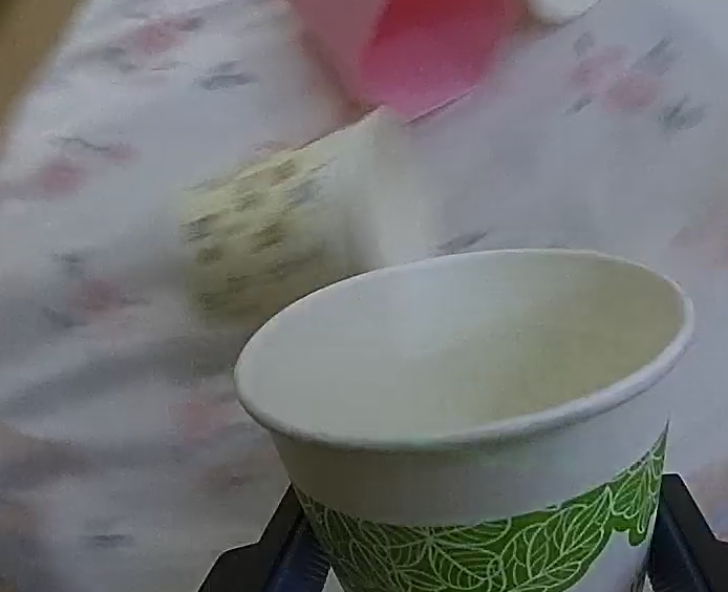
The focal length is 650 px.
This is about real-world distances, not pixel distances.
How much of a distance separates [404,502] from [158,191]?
0.718ft

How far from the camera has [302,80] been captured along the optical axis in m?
0.26

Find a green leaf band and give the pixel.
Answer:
[478,568]

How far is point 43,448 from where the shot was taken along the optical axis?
25.2 cm

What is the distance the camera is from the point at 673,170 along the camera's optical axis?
0.21 m

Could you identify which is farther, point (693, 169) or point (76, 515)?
point (76, 515)

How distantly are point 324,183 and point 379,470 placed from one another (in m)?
0.12

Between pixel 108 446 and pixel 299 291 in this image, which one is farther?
pixel 108 446

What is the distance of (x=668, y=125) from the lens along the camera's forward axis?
0.21 m

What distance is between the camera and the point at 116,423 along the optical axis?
0.25 meters

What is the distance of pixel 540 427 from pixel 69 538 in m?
0.24

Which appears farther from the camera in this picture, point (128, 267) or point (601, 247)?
point (128, 267)

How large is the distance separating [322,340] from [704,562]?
76 mm

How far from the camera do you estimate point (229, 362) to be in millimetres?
243

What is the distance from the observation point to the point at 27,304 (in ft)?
0.87

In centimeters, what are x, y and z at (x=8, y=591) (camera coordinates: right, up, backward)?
(-17.7, -13.4, -25.2)

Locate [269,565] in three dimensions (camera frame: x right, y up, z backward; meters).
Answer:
(-0.015, -0.039, -0.089)

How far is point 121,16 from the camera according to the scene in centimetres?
28.9
